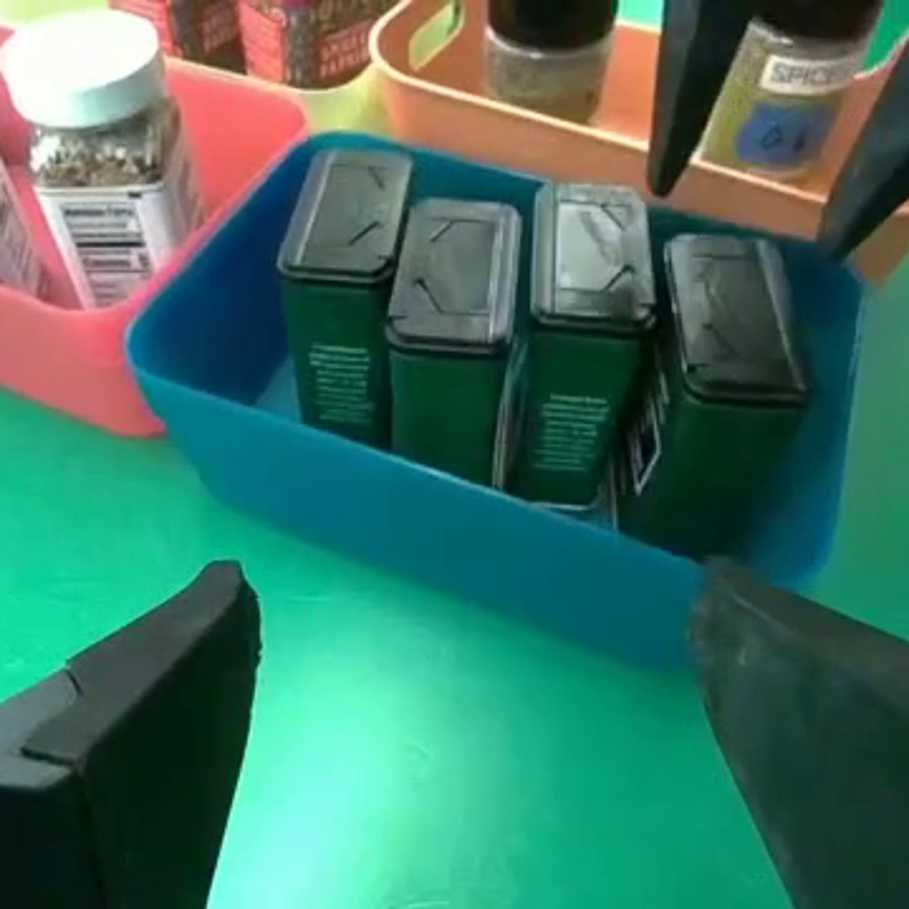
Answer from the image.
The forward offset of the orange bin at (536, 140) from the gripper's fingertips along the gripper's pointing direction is 185 mm.
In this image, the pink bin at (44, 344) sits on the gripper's left.
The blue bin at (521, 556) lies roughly 97 mm from the fingertips.
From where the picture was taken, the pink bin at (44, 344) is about 255 mm away.
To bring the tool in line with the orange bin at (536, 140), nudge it right.
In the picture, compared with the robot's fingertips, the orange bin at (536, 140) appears higher.
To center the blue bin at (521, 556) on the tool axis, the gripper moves 21 mm right and 37 mm down.
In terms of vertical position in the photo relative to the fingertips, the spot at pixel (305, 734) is further down.
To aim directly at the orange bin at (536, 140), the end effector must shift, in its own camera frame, up.
